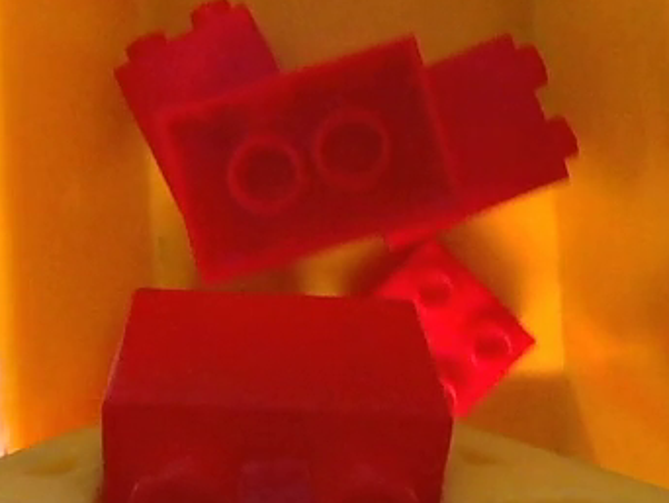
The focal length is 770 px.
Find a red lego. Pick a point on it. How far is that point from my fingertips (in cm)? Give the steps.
Where the fingertips would meet: pixel (263, 456), depth ≈ 9.3 cm
Red lego: pixel (276, 429), depth ≈ 6.8 cm
Ahead = object depth - fingertip depth = 6.8 - 9.3 = -2.5 cm
Right of the fingertips ≈ 0.1 cm
Down from the fingertips ≈ -1.2 cm
Total distance = √(ahead² + right² + down²) = √((-2.5)² + 0.1² + (-1.2)²) = 2.8 cm
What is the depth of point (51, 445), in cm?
8.4
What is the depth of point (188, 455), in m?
0.069
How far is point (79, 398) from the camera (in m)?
0.143
